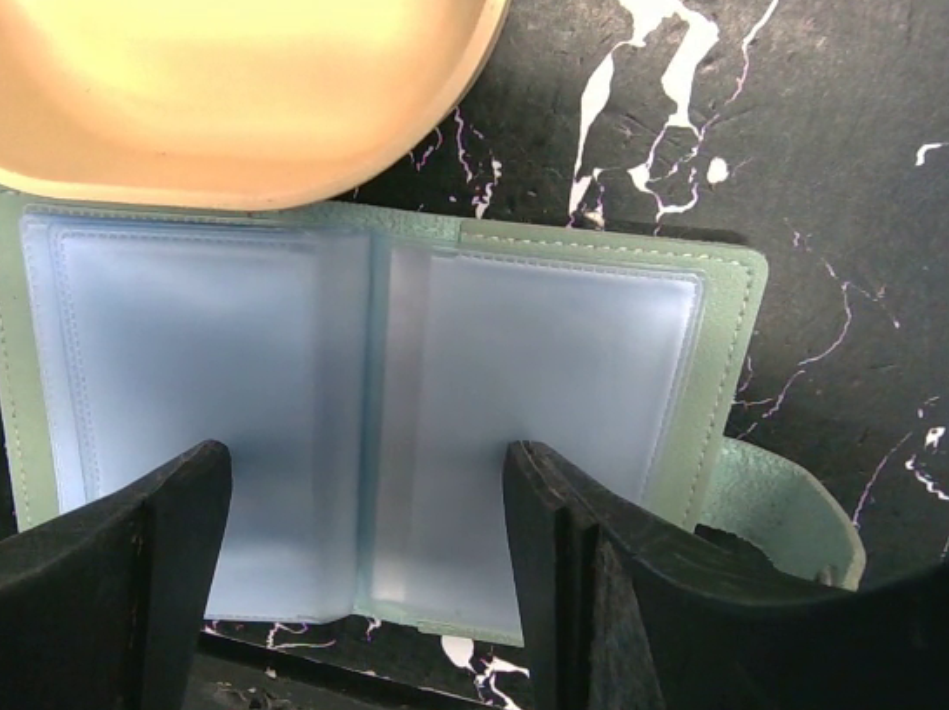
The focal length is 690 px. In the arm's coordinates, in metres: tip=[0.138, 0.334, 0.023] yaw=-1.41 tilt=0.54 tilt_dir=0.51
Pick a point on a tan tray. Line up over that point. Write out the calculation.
Tan tray: at (171, 79)
Spot straight below the gripper: (372, 441)
Error right in the image ≈ -0.037 m
Error up in the image ≈ 0.075 m
Image right, in the arm's axes = (cos(yaw), sin(yaw)) = (cos(-1.41), sin(-1.41)) = (0.160, -0.987)
Image up, in the arm's axes = (-sin(yaw), cos(yaw)) = (0.987, 0.160)
Move = error right × image right + error up × image up = -0.037 × (0.160, -0.987) + 0.075 × (0.987, 0.160) = (0.068, 0.049) m
Target = tip + move = (0.138, 0.334) + (0.068, 0.049) = (0.206, 0.383) m
Distance to move = √(0.068² + 0.049²) = 0.084 m
Lined up before moving (within 0.02 m)? 0.084 ≥ 0.02, so no
